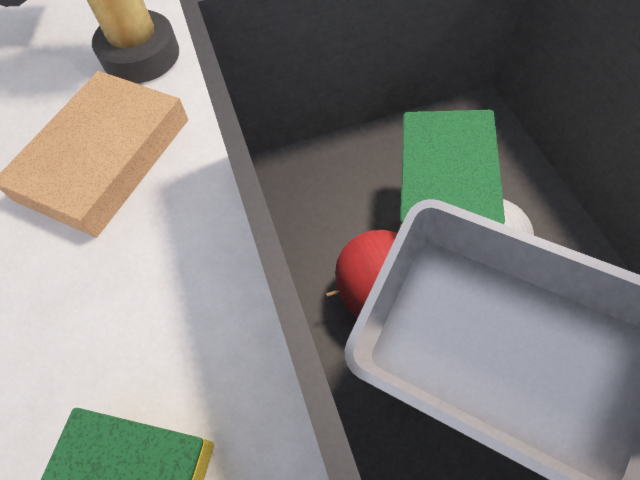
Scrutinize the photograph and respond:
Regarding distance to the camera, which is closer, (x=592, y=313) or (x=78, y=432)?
(x=592, y=313)

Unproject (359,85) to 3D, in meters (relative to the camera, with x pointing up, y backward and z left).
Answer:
(0.144, -0.422, -0.037)

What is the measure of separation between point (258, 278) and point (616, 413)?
269mm

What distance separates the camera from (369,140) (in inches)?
18.05

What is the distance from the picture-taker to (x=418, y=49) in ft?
1.34

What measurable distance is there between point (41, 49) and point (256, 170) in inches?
13.18

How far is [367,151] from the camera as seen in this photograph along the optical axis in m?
0.45

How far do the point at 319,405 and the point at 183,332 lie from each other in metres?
0.22

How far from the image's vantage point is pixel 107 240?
41.8 cm

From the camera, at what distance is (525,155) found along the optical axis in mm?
442

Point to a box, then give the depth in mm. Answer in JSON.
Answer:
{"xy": [94, 152], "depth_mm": 426}

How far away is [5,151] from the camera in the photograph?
0.47m

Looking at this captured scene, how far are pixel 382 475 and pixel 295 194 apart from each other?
246mm

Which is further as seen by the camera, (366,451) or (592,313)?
(366,451)

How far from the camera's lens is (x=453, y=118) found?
1.159 ft

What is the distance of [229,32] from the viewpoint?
334mm

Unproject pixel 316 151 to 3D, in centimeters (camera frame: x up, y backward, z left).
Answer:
(8.9, -45.4, 0.4)

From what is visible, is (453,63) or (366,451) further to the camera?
(453,63)
